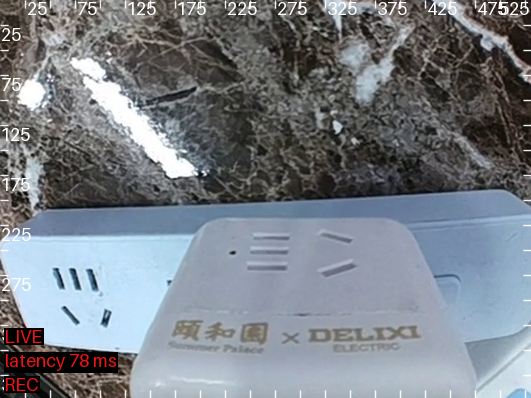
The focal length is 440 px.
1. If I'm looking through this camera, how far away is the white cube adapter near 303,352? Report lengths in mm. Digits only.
63
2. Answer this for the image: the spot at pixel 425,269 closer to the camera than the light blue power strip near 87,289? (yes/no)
yes
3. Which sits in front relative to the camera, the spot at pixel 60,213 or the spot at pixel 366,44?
spot at pixel 366,44
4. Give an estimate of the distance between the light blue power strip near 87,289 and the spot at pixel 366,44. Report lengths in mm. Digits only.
113
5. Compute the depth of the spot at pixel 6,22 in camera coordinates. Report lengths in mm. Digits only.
127
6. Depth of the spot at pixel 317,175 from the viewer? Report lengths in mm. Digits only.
136
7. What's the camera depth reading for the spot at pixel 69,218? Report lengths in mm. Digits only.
136
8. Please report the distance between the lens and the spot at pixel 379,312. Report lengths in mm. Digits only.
70
